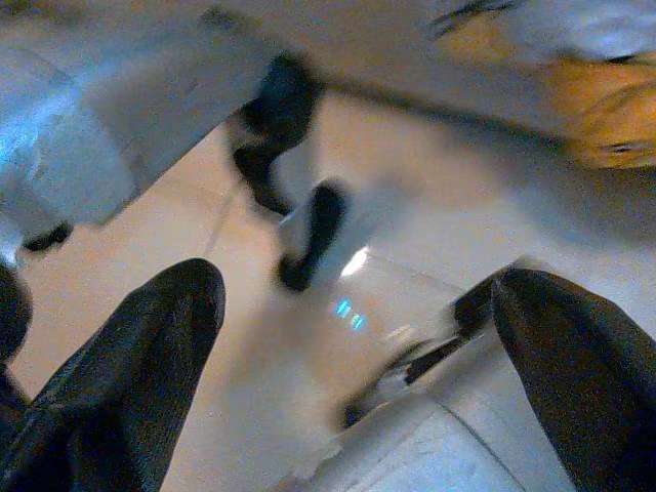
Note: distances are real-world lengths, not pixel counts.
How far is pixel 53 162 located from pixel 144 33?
105 millimetres

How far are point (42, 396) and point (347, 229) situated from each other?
0.641 meters

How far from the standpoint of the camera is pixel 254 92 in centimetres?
34.5

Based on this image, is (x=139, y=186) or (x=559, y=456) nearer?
(x=559, y=456)

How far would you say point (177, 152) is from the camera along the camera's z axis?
0.277m

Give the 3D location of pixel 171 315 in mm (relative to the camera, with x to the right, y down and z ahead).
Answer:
(-28, 13, 74)

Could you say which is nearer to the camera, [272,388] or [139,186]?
[139,186]

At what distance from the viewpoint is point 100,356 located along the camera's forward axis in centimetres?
6.4

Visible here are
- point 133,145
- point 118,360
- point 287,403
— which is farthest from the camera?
point 287,403

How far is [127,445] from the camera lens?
0.062 meters

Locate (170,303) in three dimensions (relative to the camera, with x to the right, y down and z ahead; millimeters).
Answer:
(-29, 11, 77)

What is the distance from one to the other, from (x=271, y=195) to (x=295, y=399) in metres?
0.333

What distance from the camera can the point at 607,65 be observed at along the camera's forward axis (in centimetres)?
34.4

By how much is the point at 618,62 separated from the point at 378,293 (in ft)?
1.396

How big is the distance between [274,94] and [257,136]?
2.03 inches

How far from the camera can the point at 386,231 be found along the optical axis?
681 millimetres

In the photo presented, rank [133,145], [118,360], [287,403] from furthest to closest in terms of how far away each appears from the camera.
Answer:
[287,403] > [133,145] > [118,360]

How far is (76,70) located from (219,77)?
0.106m

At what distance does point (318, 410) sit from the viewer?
0.634 meters

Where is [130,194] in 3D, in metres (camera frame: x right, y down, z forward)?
(-0.117, -0.028, 0.248)

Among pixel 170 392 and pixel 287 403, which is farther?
pixel 287 403

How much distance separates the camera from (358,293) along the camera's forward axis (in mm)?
664

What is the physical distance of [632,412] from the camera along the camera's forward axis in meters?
0.061
